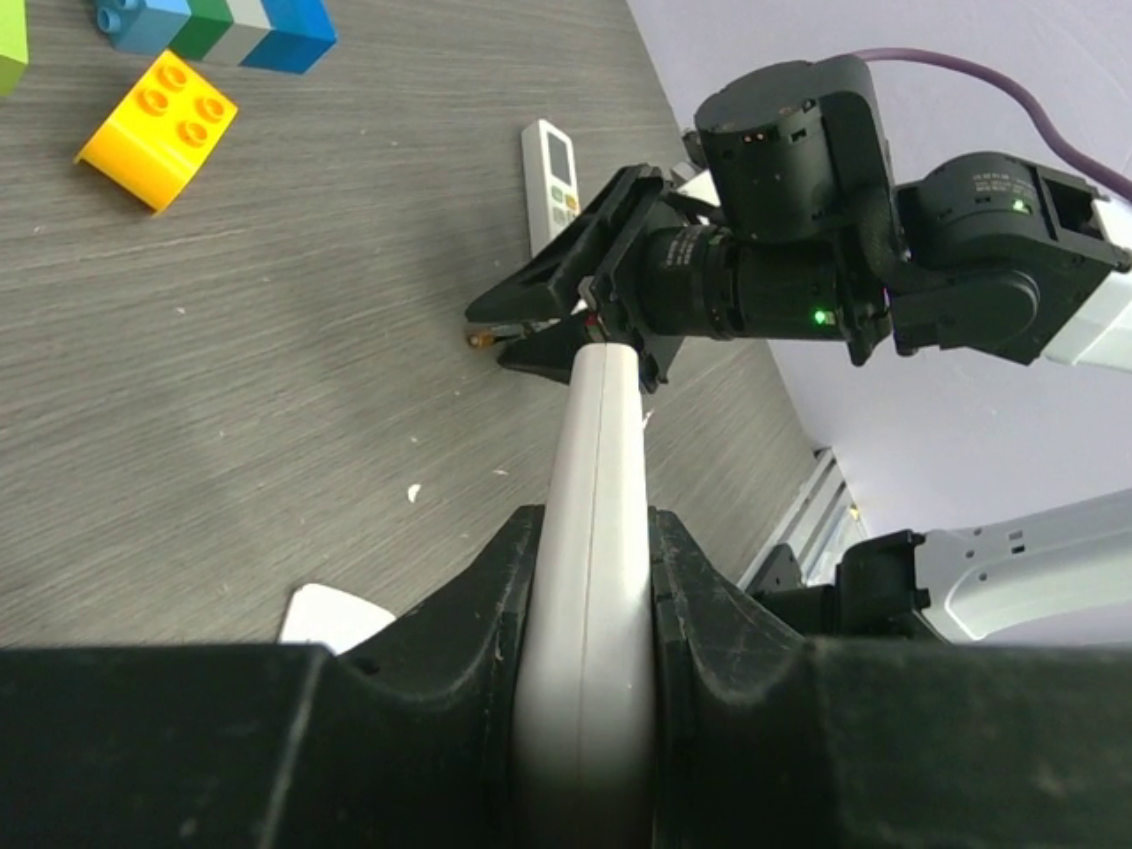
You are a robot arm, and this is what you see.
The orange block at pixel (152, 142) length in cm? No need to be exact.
5
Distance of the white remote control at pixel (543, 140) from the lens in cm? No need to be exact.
53
